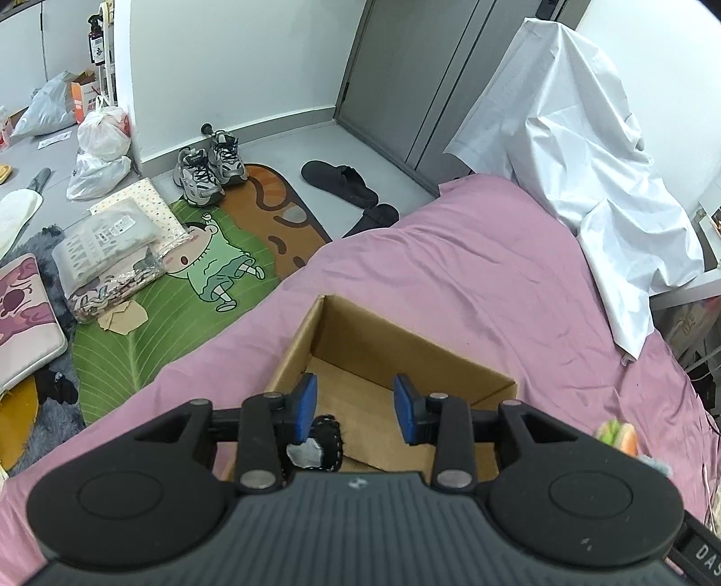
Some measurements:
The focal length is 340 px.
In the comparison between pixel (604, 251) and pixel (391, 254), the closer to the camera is pixel (391, 254).
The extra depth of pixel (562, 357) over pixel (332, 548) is 30.1 centimetres.
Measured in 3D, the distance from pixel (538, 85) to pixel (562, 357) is 47.2 centimetres.
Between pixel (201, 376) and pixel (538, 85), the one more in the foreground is pixel (201, 376).
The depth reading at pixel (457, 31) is 79.3 centimetres.
